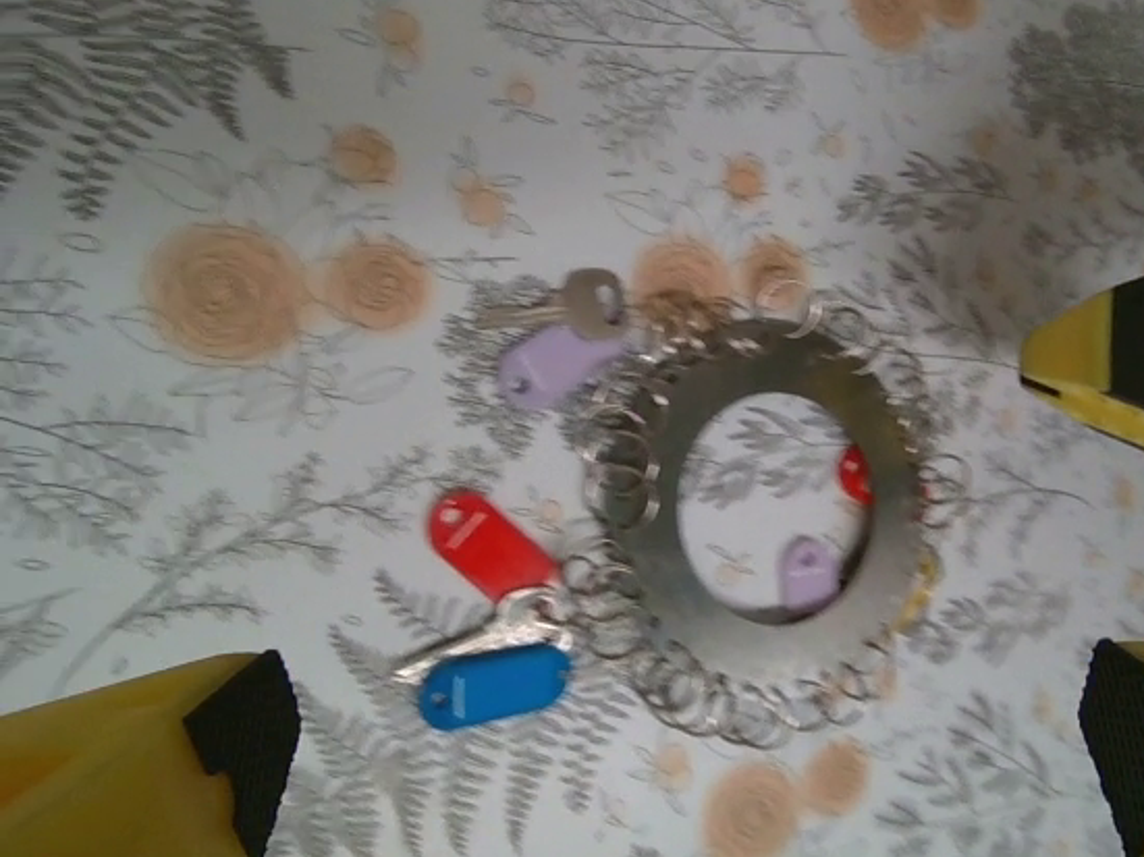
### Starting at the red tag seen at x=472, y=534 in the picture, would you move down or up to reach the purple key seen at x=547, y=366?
Up.

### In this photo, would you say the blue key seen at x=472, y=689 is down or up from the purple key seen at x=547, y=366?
Down.

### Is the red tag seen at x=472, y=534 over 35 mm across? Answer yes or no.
No.

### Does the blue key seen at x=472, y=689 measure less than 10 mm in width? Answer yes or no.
No.

